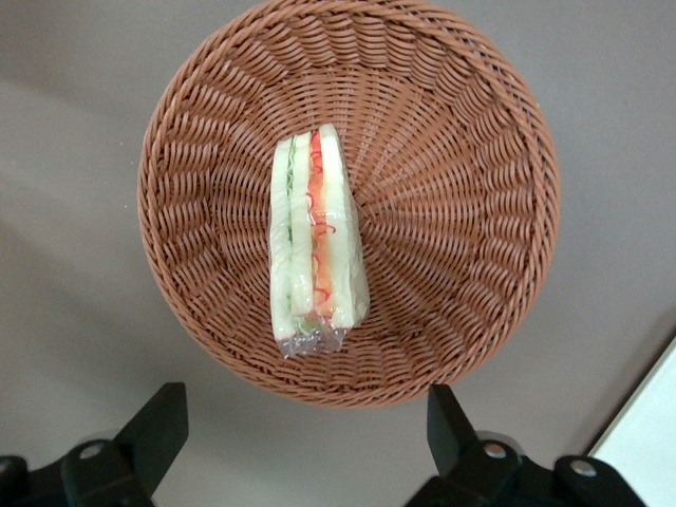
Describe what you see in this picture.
A wrapped item with white, green and orange-red layers lies in a round woven basket on a plain grey surface. Two black gripper fingers reach in from the bottom of the view. Part of a pale, straight-edged object shows at the lower right.
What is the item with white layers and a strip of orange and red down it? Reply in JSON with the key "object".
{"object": "sandwich"}
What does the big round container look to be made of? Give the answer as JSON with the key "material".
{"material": "wicker"}
please estimate depth for the surface at x=217, y=474
Answer in centimetres. Digits only.
42.6
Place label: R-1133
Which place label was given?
R-1133
The sandwich near x=316, y=243 — depth, in centimetres? Digits only.
24.4
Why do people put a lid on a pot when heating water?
A lid keeps the heat in, so the water boils sooner.
